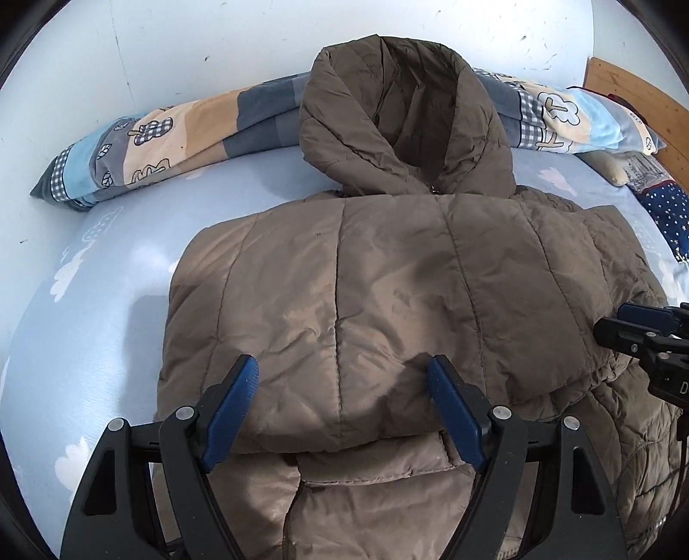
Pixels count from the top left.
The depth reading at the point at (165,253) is 293 mm.
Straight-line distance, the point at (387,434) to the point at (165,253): 333 mm.
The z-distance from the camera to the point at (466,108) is 234 mm.
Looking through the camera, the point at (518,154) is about 408 mm away.
